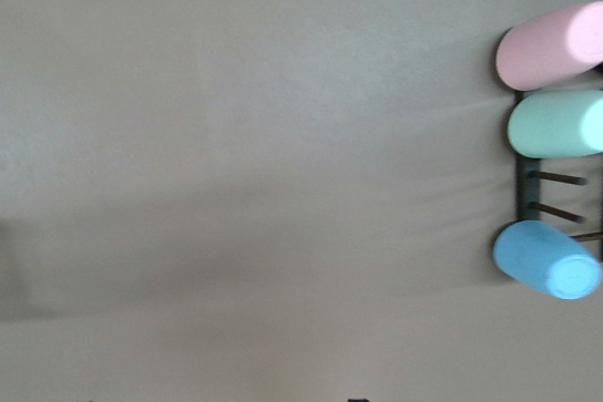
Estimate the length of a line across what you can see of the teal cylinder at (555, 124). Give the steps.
Physical size ≈ 7.2 cm
Edge pixels: (555, 91), (555, 157)
Size in pixels = 157 - 91 = 66 px
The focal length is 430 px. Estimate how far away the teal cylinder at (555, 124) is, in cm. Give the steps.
Distance from the camera = focal length * physical size / size in pixels = 430 * 7.2 / 66 = 46.9 cm
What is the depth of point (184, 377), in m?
0.68
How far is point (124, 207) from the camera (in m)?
0.60
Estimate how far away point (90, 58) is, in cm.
54.8
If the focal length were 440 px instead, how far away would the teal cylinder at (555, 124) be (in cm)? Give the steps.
Distance from the camera = focal length * physical size / size in pixels = 440 * 7.2 / 66 = 48.0 cm
